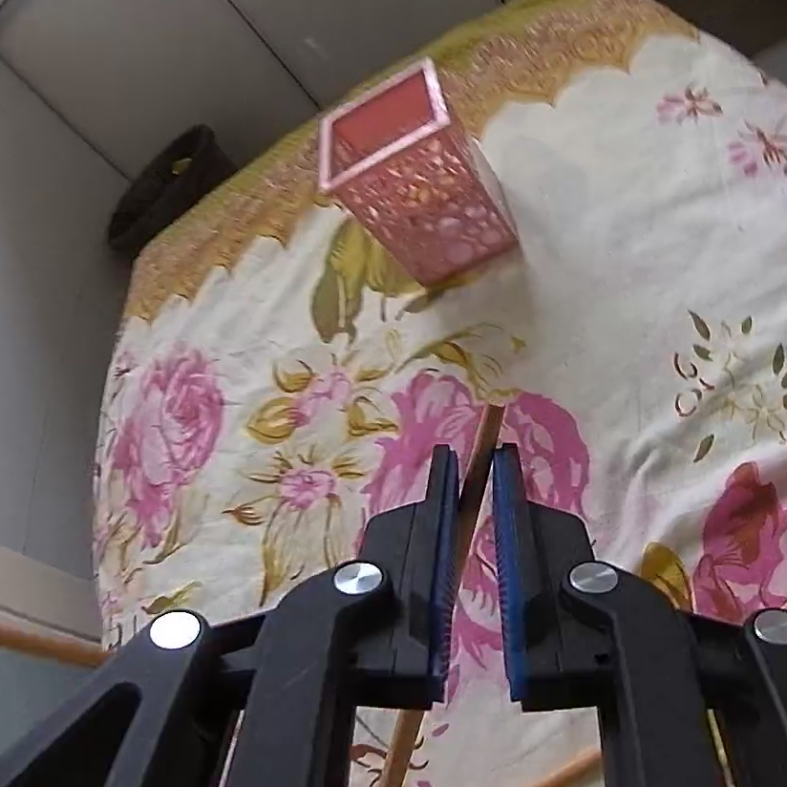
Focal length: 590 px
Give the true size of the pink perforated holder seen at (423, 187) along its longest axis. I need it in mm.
128mm
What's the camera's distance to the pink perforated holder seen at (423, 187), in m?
0.312m
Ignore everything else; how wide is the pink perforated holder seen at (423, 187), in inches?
3.0in
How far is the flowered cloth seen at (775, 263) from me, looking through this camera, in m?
0.262m
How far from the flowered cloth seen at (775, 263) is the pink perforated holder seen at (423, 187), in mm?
187mm
